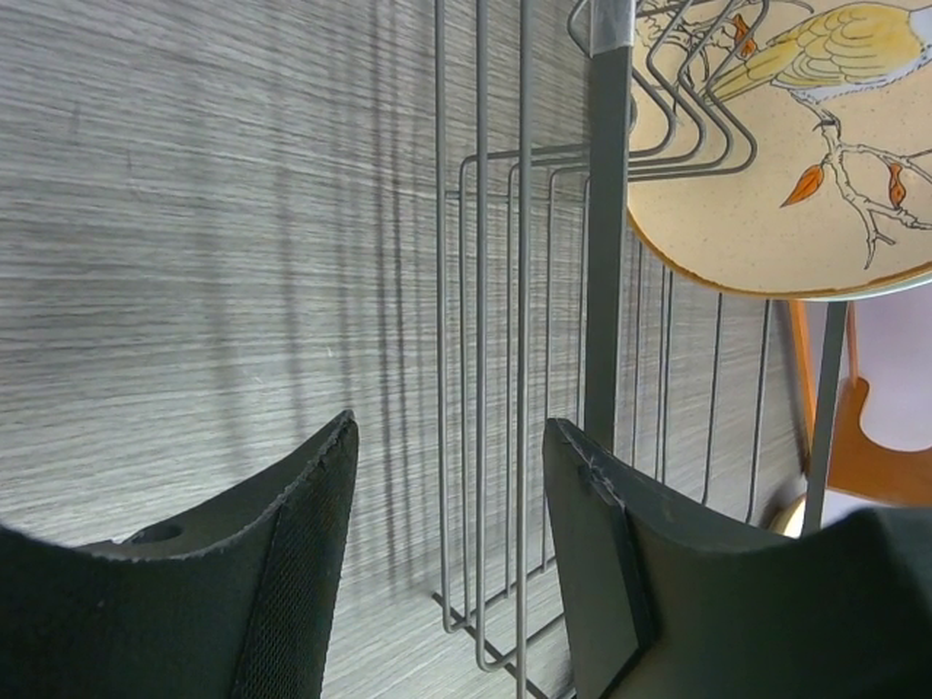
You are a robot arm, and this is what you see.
Along the gripper's forward direction, how far do the fingertips have left to the tan bird plate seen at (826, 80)? (in centimetres) Format: JSON -> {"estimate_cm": 16.7}
The tan bird plate, left or right of the fingertips, and how much? (in centimetres) Format: JSON Count right as positive. -> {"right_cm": 16.2}
